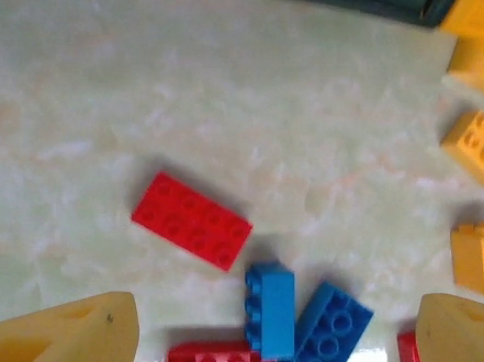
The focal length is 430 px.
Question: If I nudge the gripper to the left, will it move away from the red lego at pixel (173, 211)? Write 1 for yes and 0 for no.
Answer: 0

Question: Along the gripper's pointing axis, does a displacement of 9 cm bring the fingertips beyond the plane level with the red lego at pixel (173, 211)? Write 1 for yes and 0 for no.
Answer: 0

